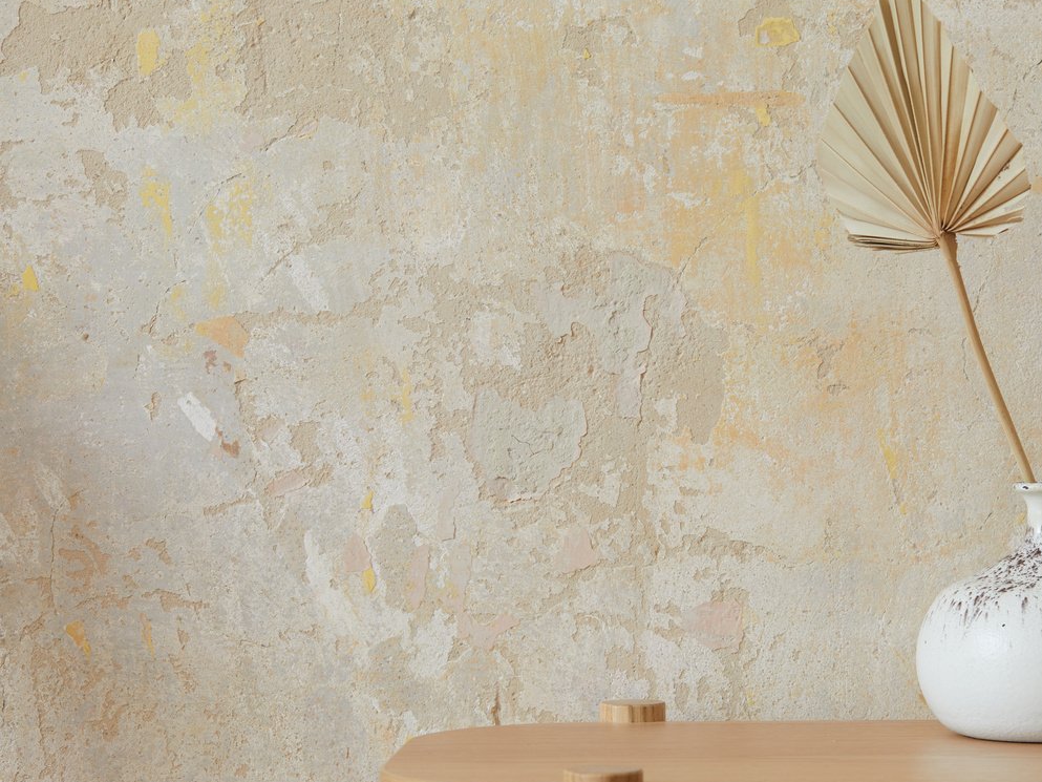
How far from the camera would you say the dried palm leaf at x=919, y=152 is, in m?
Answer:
About 1.31 meters
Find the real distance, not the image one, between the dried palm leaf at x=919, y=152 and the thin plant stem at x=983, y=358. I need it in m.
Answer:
About 0.15 meters
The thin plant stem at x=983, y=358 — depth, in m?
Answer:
About 1.33 meters
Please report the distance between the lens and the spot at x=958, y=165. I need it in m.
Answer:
About 1.31 meters
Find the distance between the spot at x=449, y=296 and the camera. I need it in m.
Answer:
About 1.49 meters
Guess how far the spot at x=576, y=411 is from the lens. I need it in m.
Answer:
About 1.48 meters
